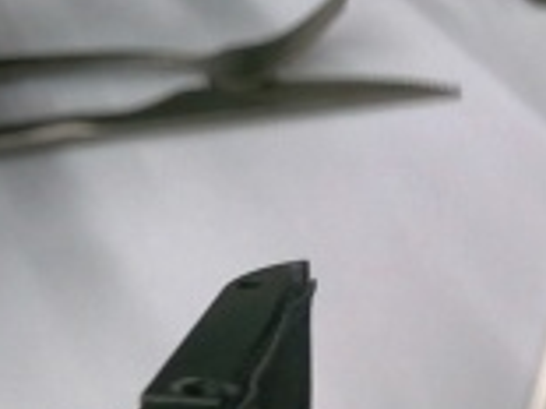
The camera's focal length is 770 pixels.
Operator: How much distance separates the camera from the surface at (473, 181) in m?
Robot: 0.218 m
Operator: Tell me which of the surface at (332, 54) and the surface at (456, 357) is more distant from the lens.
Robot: the surface at (332, 54)
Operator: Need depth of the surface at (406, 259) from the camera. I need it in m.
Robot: 0.210 m
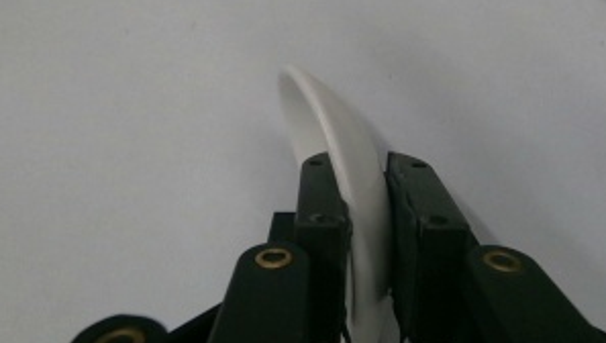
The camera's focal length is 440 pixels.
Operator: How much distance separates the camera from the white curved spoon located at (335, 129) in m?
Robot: 0.099 m
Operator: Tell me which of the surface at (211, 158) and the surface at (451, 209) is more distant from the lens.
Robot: the surface at (211, 158)
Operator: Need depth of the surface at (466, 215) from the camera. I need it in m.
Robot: 0.113 m
